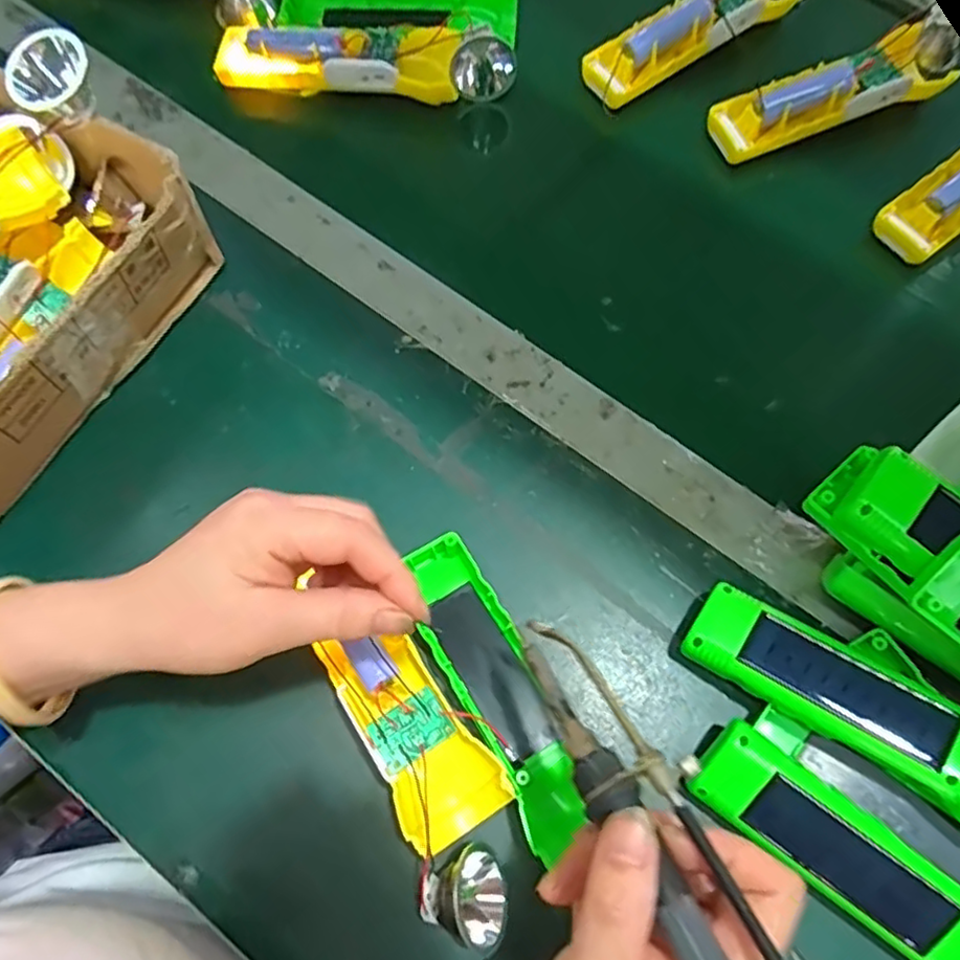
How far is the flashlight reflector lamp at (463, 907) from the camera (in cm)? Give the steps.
Edges: (481, 845), (482, 956)
Physical span ≈ 5.0 cm
Span in the image = √((482 - 481)² + (956 - 845)²) = 111 px
Focal length ≈ 670 px
Distance from the camera = focal length · physical span / span in the image = 670 · 5.0 / 111 = 30.2 cm
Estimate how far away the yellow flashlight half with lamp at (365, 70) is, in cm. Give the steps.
Edges: (213, 64), (517, 66)
Physical span ≈ 20.3 cm
Span in the image = √((517 - 213)² + (66 - 64)²) = 304 px
Distance from the camera = focal length · physical span / span in the image = 670 · 20.3 / 304 = 44.7 cm
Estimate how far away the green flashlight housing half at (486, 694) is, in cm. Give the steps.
Edges: (421, 546), (574, 836)
Physical span ≈ 16.1 cm
Span in the image = √((574 - 421)² + (836 - 546)²) = 328 px
Distance from the camera = focal length · physical span / span in the image = 670 · 16.1 / 328 = 32.9 cm
